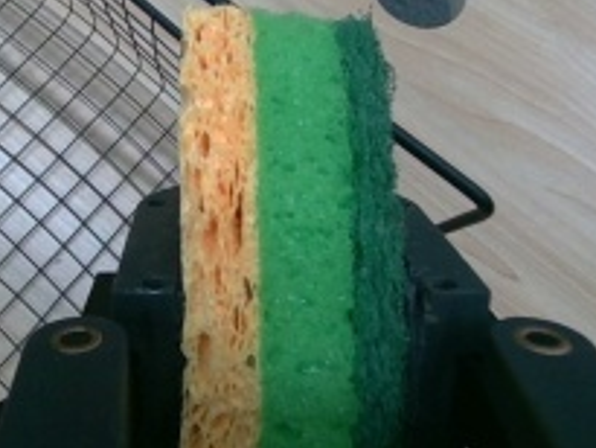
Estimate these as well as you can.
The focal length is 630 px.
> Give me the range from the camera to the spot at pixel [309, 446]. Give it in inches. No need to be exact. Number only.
3
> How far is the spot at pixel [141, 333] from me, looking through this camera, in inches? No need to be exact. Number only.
3
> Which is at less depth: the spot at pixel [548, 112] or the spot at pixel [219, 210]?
spot at pixel [219, 210]
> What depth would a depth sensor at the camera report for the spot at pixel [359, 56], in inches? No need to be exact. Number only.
3
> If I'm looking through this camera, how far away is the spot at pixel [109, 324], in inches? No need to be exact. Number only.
3
